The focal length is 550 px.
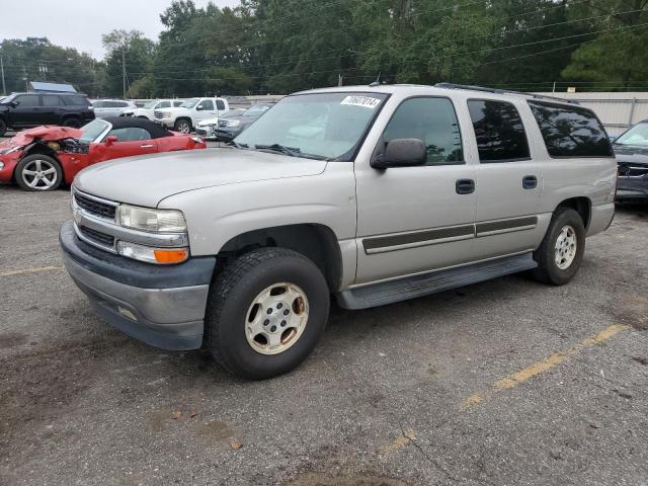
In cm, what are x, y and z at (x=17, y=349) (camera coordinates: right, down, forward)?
(-206, 72, 368)

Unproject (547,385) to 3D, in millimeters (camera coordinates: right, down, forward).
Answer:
(1405, 895, 3439)

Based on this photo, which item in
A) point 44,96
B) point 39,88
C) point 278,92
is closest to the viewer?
point 44,96

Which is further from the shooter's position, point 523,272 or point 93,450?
point 523,272

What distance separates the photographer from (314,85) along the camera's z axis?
206 feet

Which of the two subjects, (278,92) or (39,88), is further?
(278,92)

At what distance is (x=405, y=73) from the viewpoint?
4594cm

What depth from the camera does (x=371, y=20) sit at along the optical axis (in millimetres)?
49375

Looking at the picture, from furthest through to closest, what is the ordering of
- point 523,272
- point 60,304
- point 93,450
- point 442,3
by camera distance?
point 442,3, point 523,272, point 60,304, point 93,450

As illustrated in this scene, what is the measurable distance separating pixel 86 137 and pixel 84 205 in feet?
24.8

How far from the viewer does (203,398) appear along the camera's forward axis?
10.4ft

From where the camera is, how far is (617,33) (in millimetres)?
39750

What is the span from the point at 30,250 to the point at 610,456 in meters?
5.86

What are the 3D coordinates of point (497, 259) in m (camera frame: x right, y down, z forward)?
(1.53, 0.15, 4.80)

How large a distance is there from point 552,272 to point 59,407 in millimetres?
4340

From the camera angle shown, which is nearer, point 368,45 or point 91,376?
point 91,376

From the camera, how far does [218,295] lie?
3.09 meters

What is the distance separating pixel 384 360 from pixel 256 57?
78.7m

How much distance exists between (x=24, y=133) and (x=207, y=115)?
57.8 ft

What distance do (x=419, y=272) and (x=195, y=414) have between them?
196cm

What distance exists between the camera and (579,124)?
5.49 metres

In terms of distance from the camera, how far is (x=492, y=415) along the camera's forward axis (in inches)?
121

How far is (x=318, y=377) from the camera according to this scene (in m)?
3.46
